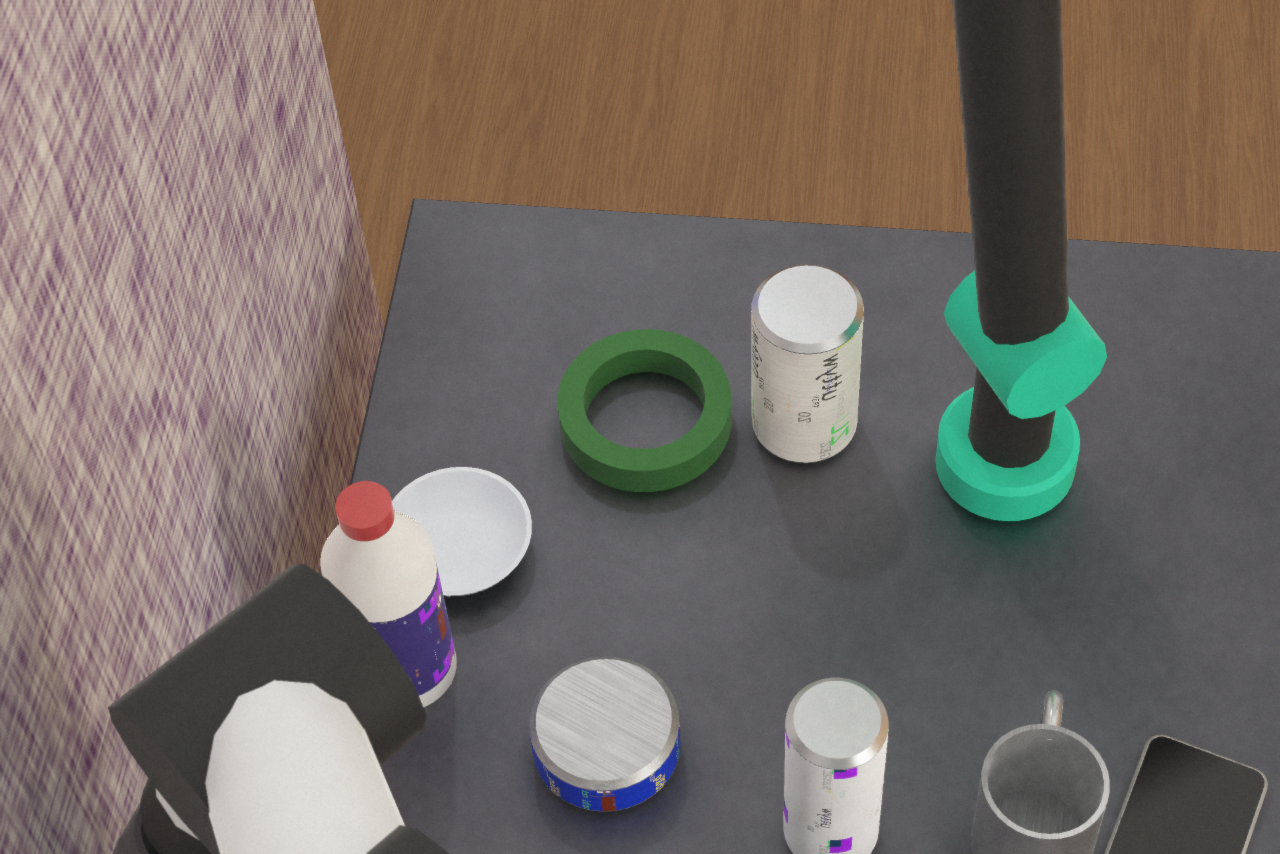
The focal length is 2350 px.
Query: Estimate the true distance between the can at pixel (605, 733) and the bottle at pixel (393, 583).
A. 0.15 m B. 0.08 m C. 0.56 m D. 0.29 m
Result: A
Query: Find the depth of the bottle at pixel (393, 583).
A. 1.87 m B. 2.74 m C. 4.03 m D. 1.27 m
Result: D
Query: Depth of the surface at (769, 501) from the viewer?
A. 0.28 m B. 0.84 m C. 1.45 m D. 0.48 m
Result: C
Query: how far is it the surface at (769, 501) to the surface at (752, 407)
A. 0.42 m B. 0.11 m C. 0.22 m D. 0.06 m
Result: D
Query: I'm trying to figure out if the surface at (1001, 749) or the surface at (334, 485) is closer to the camera. Which?
A. the surface at (334, 485) B. the surface at (1001, 749)
Result: B
Query: Tell me the distance from the viewpoint to the can at pixel (605, 733).
A. 2.06 m B. 1.32 m
Result: B
Query: In this image, is the surface at (1078, 324) over 3 m away from the camera?
A. Yes B. No
Result: B
Query: So how far away from us is the surface at (752, 407) in this picture?
A. 0.63 m B. 0.96 m C. 2.22 m D. 1.46 m
Result: D
